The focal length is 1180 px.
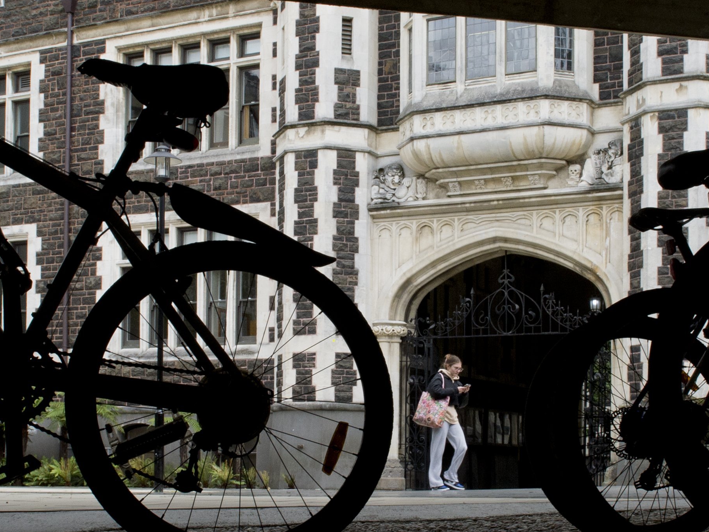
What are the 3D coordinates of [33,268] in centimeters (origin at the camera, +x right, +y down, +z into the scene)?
(-480, 4, 1739)

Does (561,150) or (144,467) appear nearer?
(144,467)

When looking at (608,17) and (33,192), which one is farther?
(33,192)

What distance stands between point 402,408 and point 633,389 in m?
9.48

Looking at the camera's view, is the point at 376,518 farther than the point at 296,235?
No

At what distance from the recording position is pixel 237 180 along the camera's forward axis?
52.8ft

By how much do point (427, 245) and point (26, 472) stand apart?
12240 millimetres

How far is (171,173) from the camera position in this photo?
16.6 metres

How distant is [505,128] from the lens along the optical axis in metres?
13.8

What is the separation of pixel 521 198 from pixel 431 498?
5921 millimetres

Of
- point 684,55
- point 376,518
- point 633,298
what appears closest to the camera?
point 633,298

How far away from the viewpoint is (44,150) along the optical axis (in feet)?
56.7

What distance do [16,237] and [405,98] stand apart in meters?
6.59

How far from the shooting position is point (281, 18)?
15.5m

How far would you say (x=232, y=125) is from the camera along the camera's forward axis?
53.8 feet

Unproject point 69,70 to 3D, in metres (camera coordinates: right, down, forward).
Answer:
(-4.21, -2.90, 17.24)

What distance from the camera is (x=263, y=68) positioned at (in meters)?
16.2

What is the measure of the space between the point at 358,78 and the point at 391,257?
7.67 ft

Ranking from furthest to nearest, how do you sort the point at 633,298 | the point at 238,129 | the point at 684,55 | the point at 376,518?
the point at 238,129
the point at 684,55
the point at 376,518
the point at 633,298

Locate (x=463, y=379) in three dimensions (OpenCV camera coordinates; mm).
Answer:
(1703, 1779, 18771)

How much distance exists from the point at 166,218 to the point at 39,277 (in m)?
2.47

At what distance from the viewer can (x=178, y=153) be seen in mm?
16543

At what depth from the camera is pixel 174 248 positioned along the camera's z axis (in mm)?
2354
